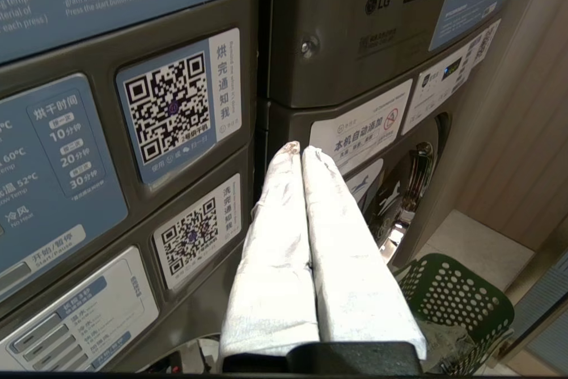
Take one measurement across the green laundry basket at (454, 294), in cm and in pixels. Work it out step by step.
True span: about 32.8 cm
Endpoints: (432, 253), (488, 357)
Span in the image = sqrt((488 - 432)^2 + (357 - 253)^2) = 118 px
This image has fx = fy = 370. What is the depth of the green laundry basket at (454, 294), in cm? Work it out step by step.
Distance from the camera = focal length * true span / span in the image = 370 * 32.8 / 118 = 102.8 cm
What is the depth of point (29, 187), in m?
0.186
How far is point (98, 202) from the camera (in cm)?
22.7
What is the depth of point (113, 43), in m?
0.190
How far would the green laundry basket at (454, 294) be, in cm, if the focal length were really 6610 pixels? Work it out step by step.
Distance from the camera = focal length * true span / span in the image = 6610 * 32.8 / 118 = 1837.4 cm
